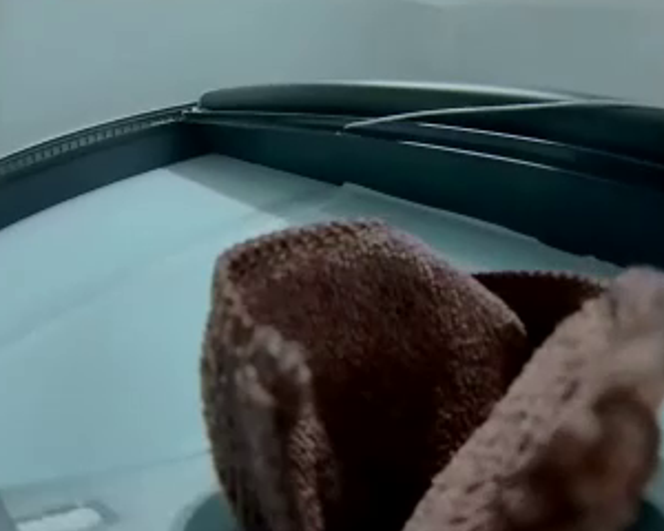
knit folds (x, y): <388, 417>
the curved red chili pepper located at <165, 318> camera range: no curved red chili pepper visible
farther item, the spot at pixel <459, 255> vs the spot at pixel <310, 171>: the spot at pixel <310, 171>
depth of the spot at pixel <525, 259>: 204 mm
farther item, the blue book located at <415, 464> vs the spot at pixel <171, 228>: not in the image
